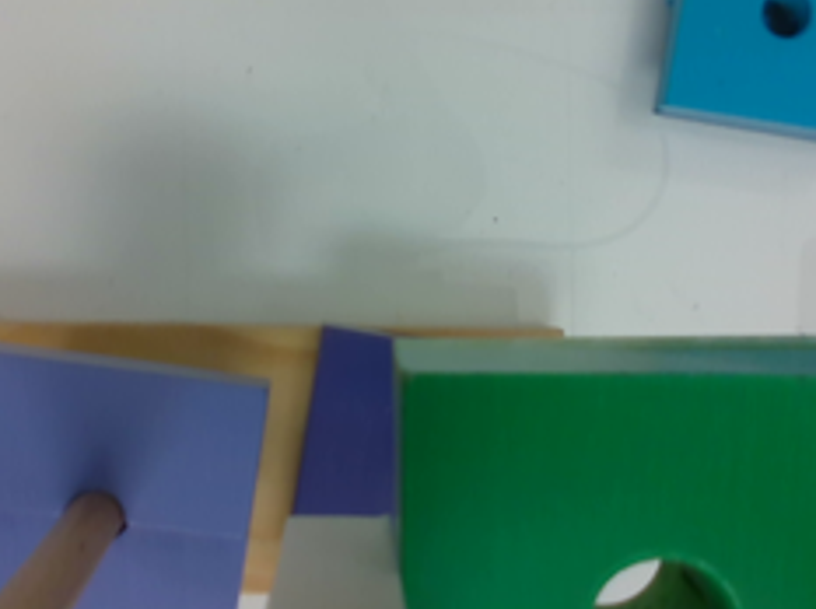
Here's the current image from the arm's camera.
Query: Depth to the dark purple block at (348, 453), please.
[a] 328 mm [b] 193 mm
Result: a
